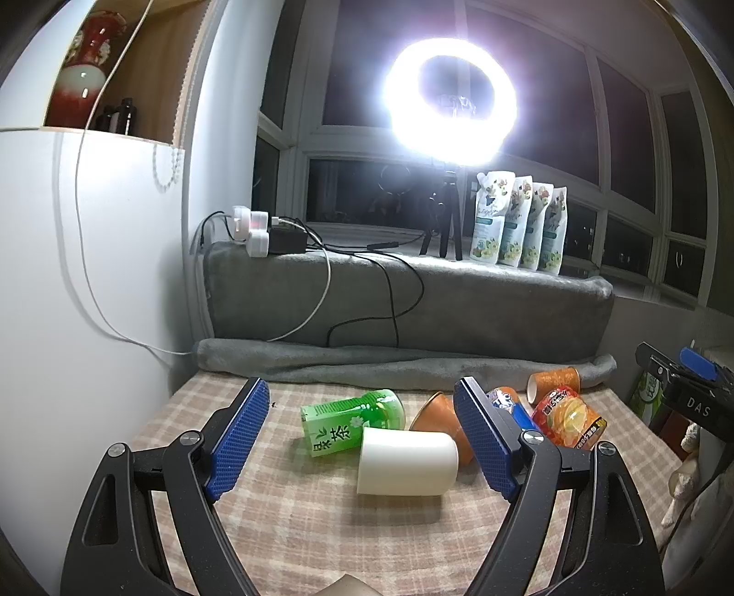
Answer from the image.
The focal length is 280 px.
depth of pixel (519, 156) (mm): 1033
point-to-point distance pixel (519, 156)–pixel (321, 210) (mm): 957
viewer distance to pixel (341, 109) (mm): 998
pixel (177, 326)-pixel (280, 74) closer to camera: pixel (177, 326)
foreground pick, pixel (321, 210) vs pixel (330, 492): pixel (330, 492)
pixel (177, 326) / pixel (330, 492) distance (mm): 392
